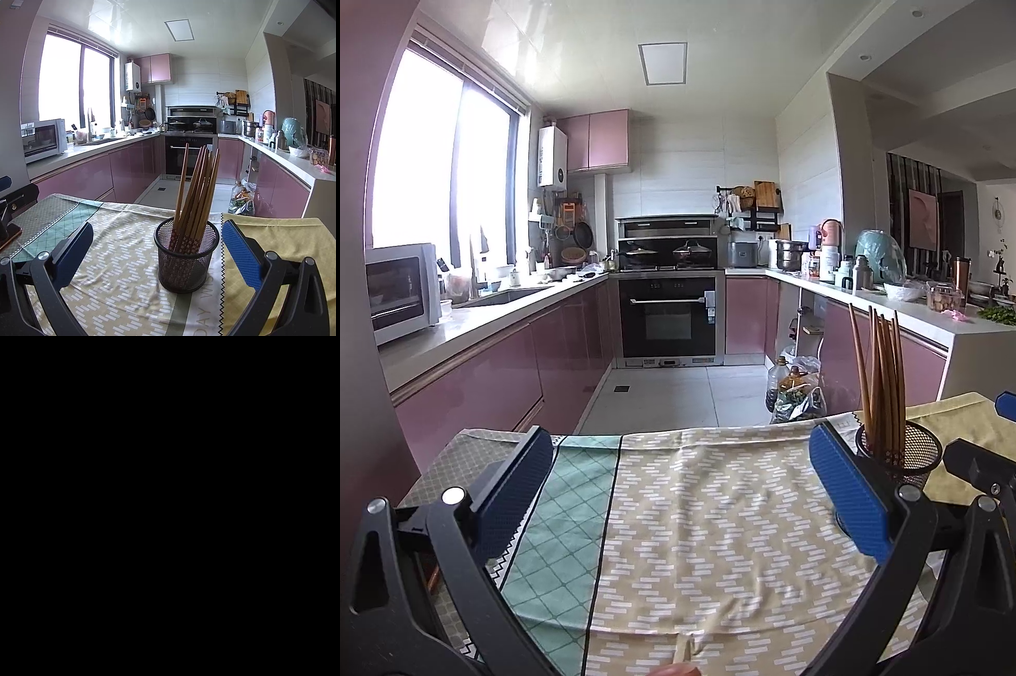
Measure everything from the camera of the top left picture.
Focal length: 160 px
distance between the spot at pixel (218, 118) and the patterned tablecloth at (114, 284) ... 282.8 centimetres
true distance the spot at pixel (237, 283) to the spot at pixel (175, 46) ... 287.0 centimetres
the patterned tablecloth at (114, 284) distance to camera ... 19.4 centimetres
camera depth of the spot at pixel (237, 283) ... 19.2 centimetres
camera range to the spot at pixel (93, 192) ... 103.2 centimetres
